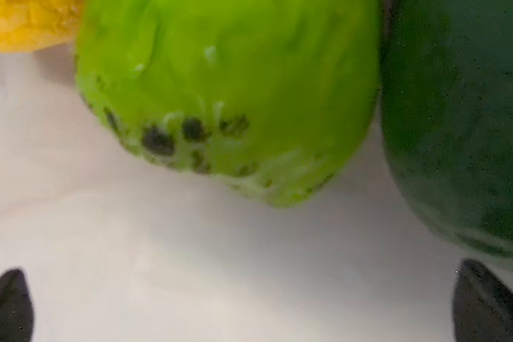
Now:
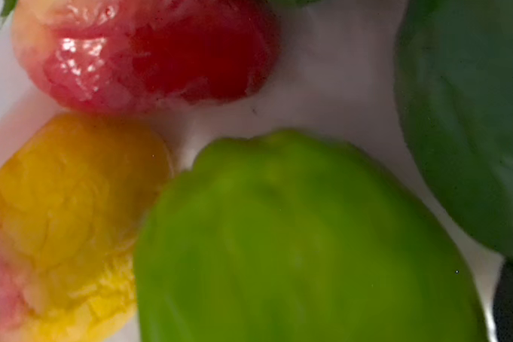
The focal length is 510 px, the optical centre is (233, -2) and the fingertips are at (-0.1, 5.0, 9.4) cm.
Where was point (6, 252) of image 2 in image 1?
out of view
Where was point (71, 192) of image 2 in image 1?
out of view
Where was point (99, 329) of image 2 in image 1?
[27, 34]
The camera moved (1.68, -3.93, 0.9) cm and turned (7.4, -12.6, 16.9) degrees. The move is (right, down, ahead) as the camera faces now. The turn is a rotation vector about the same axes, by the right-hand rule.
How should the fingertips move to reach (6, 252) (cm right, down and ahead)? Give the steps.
Match in image 1: out of view, so can't triangulate
Depth by eye: about 12.5 cm
Right of the camera: about -5.6 cm
Down from the camera: about 5.8 cm
Offset = (right, down, depth) - fingertips = (-5.6, 5.8, 12.5) - (-0.1, 5.0, 9.4) = (-5.5, 0.8, 3.1) cm
Would the fingertips close on that exact spot? no
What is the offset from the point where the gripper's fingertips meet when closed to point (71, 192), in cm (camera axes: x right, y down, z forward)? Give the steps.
Match in image 1: out of view, so can't triangulate
Depth by eye: about 12.8 cm
Right of the camera: about -4.1 cm
Down from the camera: about 4.6 cm
Offset = (right, down, depth) - fingertips = (-4.1, 4.6, 12.8) - (-0.1, 5.0, 9.4) = (-4.0, -0.4, 3.4) cm
Would the fingertips close on that exact spot? no
